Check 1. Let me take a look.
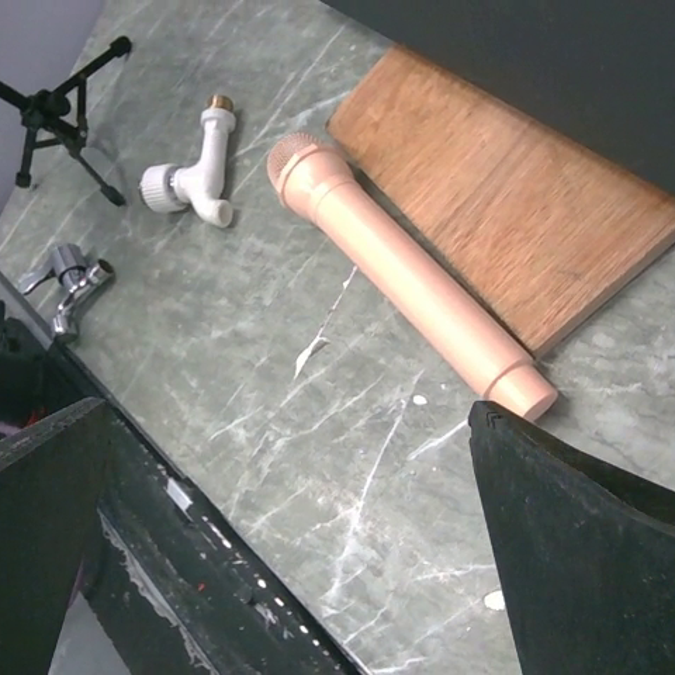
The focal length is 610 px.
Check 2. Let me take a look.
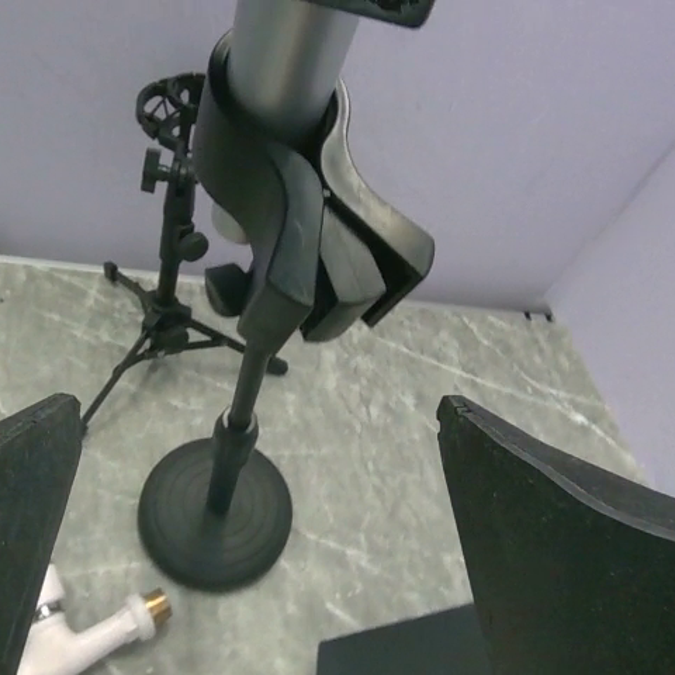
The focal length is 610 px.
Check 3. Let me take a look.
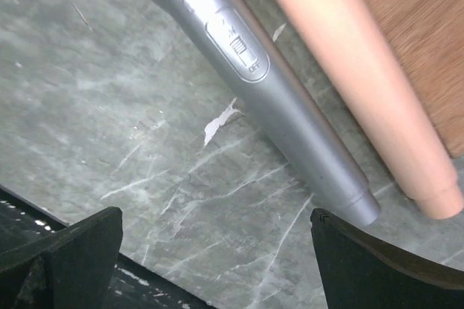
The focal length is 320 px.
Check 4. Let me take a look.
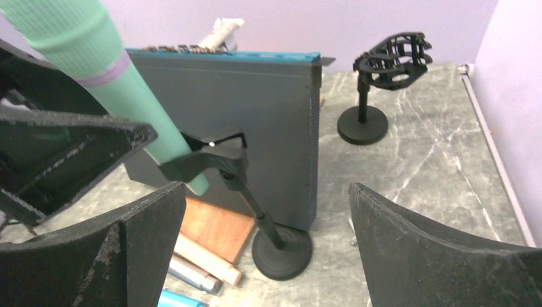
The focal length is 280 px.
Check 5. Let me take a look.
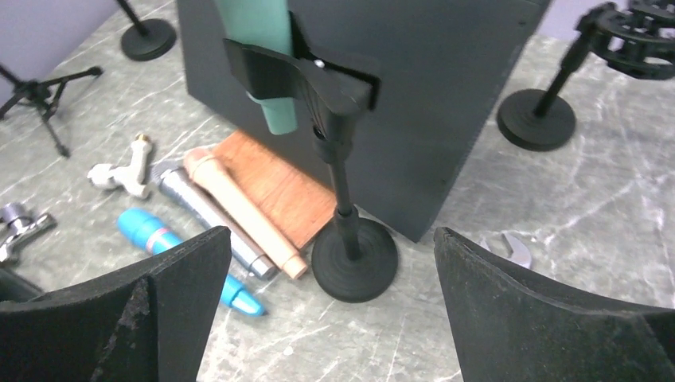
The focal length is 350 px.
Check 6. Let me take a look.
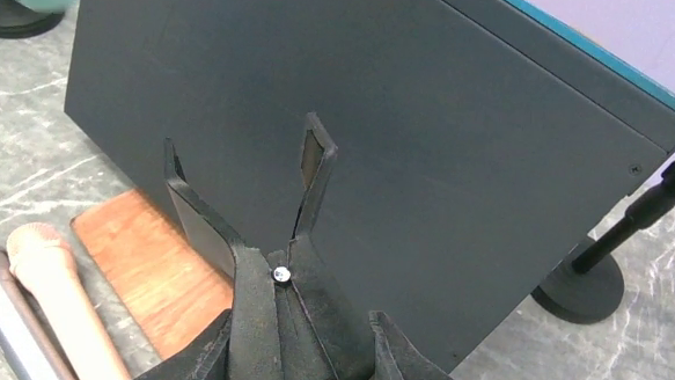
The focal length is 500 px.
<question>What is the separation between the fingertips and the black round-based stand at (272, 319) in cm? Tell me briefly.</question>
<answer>roughly 2.4 cm</answer>
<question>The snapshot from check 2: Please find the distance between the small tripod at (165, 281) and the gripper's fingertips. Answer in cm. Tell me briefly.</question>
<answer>Something like 32.4 cm.</answer>
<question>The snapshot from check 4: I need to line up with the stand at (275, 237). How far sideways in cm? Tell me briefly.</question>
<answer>Close to 0.4 cm right.</answer>
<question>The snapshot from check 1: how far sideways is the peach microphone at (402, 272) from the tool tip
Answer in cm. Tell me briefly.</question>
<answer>Should be 5.4 cm right.</answer>
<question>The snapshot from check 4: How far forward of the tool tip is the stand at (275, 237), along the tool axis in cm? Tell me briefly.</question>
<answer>About 10.1 cm.</answer>
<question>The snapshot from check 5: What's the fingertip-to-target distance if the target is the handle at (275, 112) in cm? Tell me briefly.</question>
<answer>9.6 cm away.</answer>
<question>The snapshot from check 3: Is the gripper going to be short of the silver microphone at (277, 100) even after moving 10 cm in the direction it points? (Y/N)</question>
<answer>N</answer>
